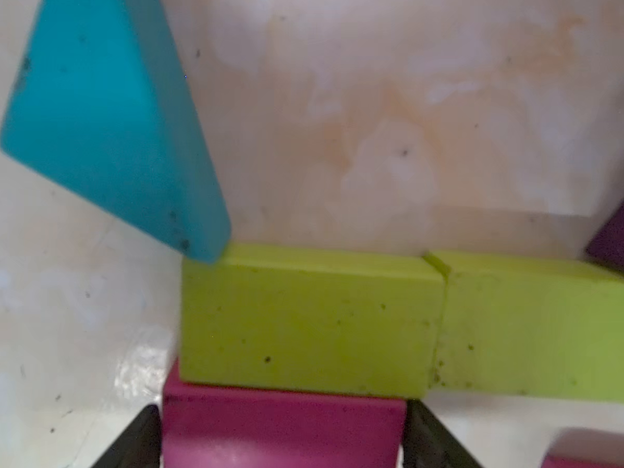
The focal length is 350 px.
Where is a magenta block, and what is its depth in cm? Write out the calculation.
Position in the image: (244, 440)
Edges: (162, 423), (397, 460)
Span in pixels = √((397 - 162)² + (460 - 423)²) = 238 px
Real span ≈ 6.0 cm
Distance from the camera = focal length · real span / span in pixels = 350 · 6.0 / 238 = 8.8 cm
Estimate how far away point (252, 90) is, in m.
0.084
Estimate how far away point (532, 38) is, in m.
0.082
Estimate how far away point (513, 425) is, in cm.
10.3
